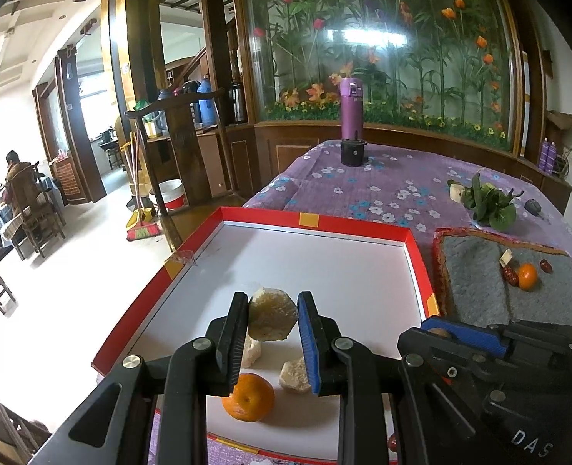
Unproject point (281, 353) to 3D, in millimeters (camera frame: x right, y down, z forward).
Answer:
(-3, 95, 169)

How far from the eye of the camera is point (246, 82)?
4.223 feet

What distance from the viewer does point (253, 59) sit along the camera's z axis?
1.228 m

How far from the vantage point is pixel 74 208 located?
8.641 ft

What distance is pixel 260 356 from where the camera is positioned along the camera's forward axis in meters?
0.166

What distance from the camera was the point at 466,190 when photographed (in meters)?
0.370

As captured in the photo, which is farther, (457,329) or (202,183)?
(202,183)

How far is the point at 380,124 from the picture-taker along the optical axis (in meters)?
1.245

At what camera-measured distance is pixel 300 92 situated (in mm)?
1287

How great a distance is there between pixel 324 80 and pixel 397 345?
146.8 centimetres

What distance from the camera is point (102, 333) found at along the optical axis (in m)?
0.967

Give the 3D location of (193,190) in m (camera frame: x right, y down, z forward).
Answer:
(-0.423, -0.193, 1.021)

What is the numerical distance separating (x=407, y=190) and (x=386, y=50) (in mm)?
1180

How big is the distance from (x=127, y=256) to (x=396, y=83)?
226.4 cm

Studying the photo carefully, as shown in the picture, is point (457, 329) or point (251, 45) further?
point (251, 45)

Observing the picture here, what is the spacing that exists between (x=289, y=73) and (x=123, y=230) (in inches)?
78.91

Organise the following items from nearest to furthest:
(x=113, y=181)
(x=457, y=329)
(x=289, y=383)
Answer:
1. (x=457, y=329)
2. (x=289, y=383)
3. (x=113, y=181)

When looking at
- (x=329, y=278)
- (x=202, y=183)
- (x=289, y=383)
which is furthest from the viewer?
(x=202, y=183)

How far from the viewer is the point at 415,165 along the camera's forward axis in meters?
0.567

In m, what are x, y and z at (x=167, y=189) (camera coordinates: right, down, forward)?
(-0.930, -0.344, 1.674)

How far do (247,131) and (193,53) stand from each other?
4273mm

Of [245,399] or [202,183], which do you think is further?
[202,183]

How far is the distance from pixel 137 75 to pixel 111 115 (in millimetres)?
524
